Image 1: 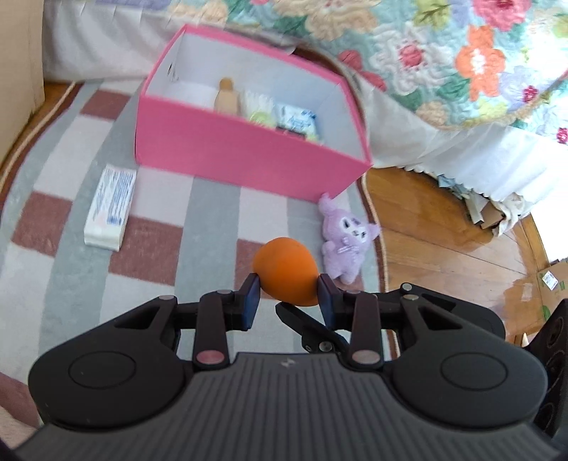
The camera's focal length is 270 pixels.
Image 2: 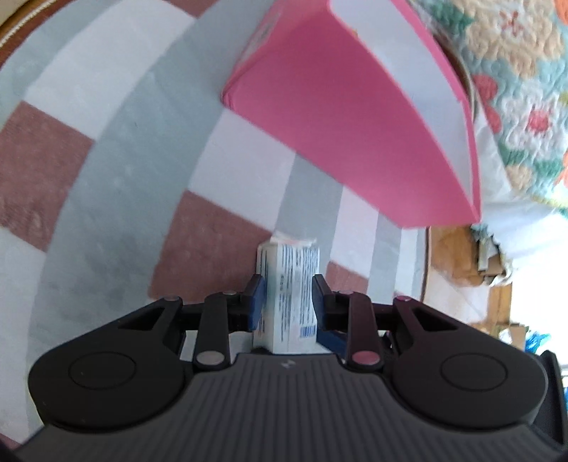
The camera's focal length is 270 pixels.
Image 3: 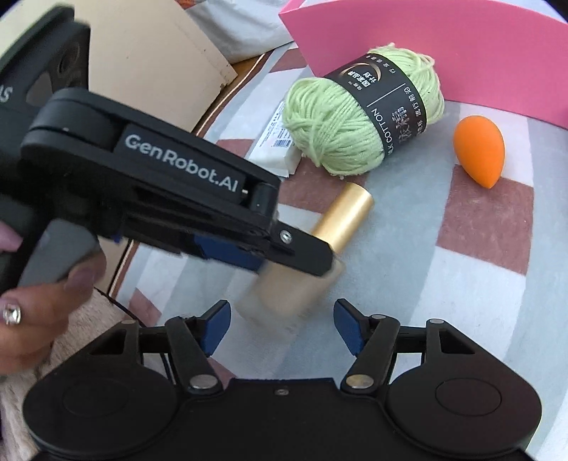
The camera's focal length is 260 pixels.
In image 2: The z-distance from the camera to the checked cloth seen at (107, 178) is 12 centimeters.
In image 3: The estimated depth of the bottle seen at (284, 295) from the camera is 16 centimeters.
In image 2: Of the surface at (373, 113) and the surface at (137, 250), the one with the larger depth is the surface at (373, 113).
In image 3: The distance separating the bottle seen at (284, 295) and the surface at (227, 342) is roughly 8 centimeters.
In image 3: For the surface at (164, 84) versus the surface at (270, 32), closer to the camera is the surface at (164, 84).
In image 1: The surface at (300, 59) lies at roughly 37 centimeters from the camera.
